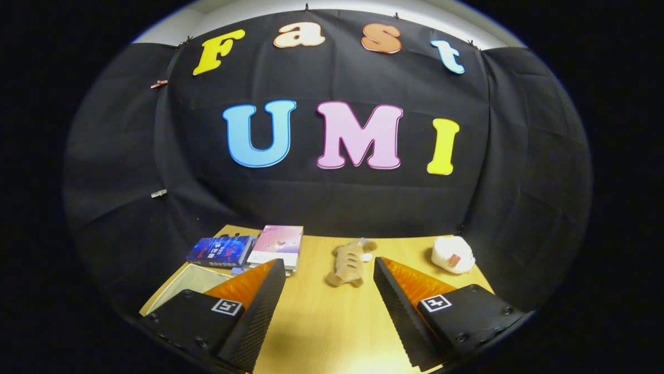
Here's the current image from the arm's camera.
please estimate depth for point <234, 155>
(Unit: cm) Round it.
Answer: About 75 centimetres.
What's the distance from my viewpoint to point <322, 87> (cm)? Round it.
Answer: Looks like 65 centimetres.
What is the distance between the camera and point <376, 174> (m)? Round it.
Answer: Depth: 0.78 metres.
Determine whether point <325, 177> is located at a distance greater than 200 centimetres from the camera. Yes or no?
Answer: No.
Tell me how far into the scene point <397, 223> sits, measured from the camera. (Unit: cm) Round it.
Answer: It's roughly 85 centimetres from the lens.
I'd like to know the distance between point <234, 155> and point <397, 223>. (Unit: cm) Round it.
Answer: Close to 87 centimetres.
